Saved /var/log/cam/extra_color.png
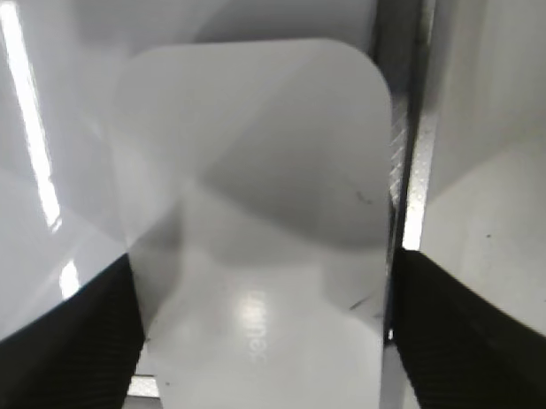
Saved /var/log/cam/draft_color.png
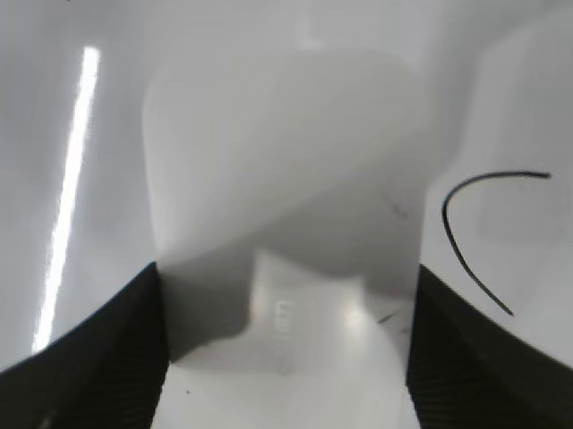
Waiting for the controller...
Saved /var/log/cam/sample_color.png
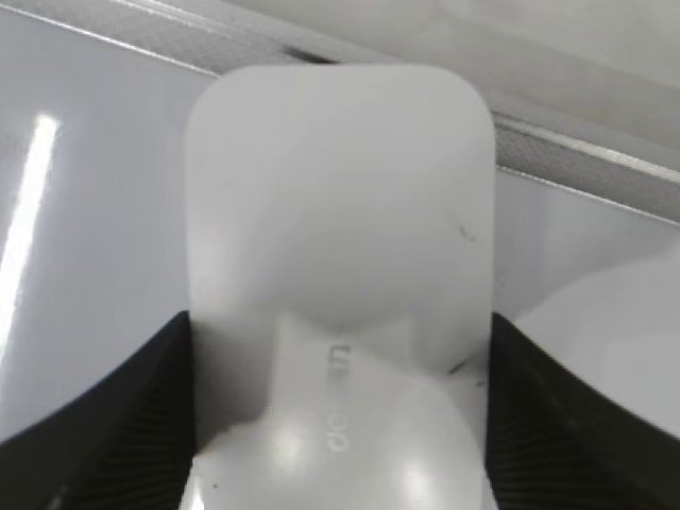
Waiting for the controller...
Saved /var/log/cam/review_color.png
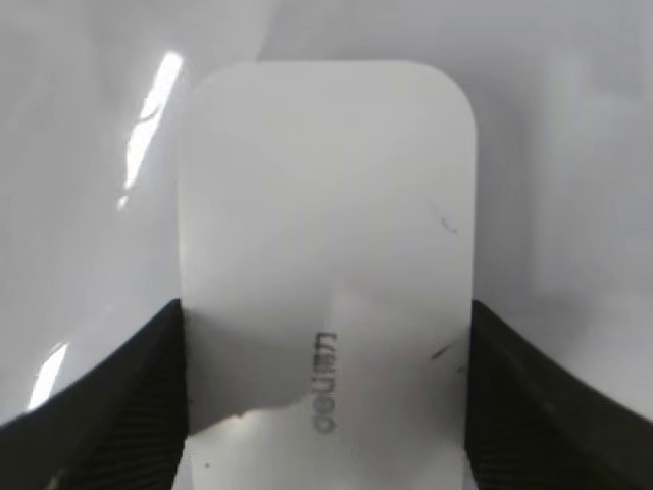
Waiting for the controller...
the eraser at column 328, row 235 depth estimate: 102mm
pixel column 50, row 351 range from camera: 166mm
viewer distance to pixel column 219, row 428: 111mm
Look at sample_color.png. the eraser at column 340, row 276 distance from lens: 102mm
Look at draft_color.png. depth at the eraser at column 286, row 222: 99mm
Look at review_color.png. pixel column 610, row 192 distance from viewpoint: 120mm
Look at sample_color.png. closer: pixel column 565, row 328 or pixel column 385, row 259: pixel column 385, row 259
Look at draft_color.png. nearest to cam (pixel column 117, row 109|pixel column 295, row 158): pixel column 295, row 158
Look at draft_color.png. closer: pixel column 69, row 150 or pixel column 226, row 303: pixel column 226, row 303
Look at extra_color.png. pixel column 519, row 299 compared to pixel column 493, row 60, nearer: pixel column 493, row 60
